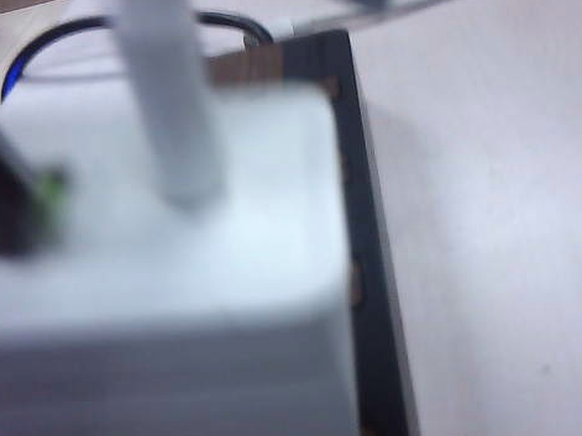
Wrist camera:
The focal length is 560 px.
Of point (513, 179) and point (561, 45), which has the smaller depth? Answer in a sentence.
Point (513, 179) is closer to the camera.

What distance separates point (434, 179) from the camera? (in centimetres) Answer in a sentence.
I'd estimate 20.9 cm.

Along the camera's depth axis, how much farther is point (445, 137) than point (529, 325)? (in centimetres) Tell me briefly.
6.9 cm behind.

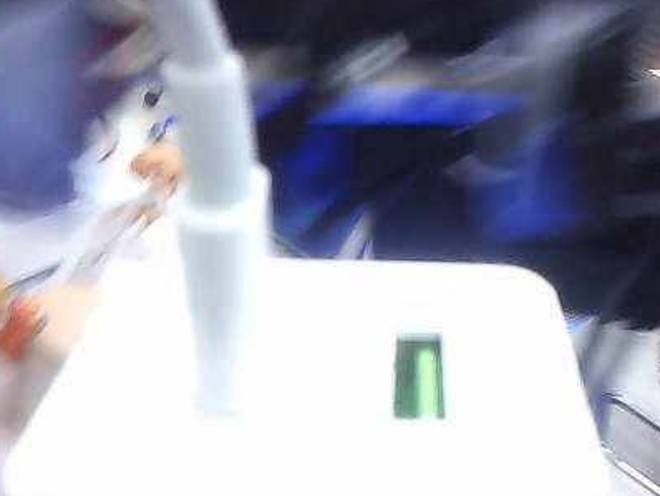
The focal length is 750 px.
Of point (52, 257) and point (340, 335), which has the smaller depth? Answer in a sentence.
Point (340, 335) is closer to the camera.

What distance separates point (82, 448) from the camera? (in centimetres) Answer in a sentence.
I'd estimate 6.4 cm.

Along the camera's depth axis, how much farther is point (584, 301) than point (261, 377)? (in centimetres) Tell me briefly.
20.9 cm behind.

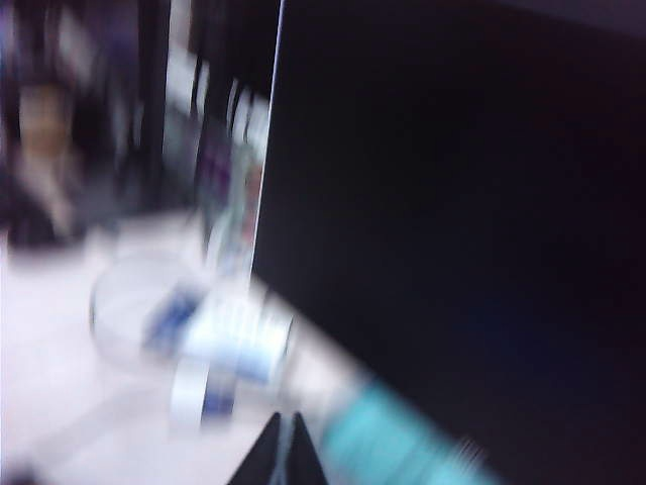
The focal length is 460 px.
Of point (149, 415) and point (260, 161), which has the smaller depth? Answer in a sentence.
Point (149, 415) is closer to the camera.

What distance separates point (56, 301) from the camera? (in centimetres) Answer in a sentence.
I'd estimate 65.0 cm.

Along the camera's depth axis, how much farther is point (122, 390) than point (603, 399)? (in centimetres) Tell me briefly.
29.3 cm behind.

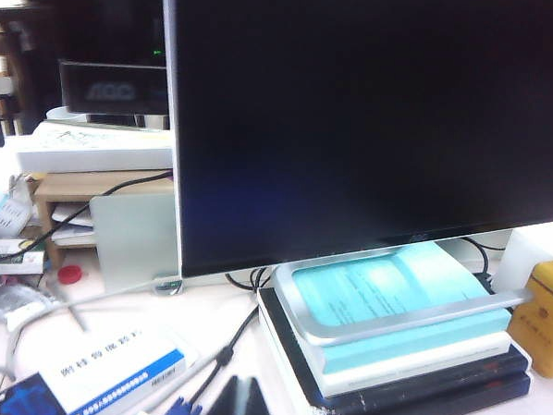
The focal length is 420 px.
Of point (186, 10) and point (431, 386), which has the smaller depth? Answer in a sentence.
Point (186, 10) is closer to the camera.

What distance separates point (408, 390) from the camera? (in centimetres) Answer in a sentence.
I'd estimate 46.3 cm.

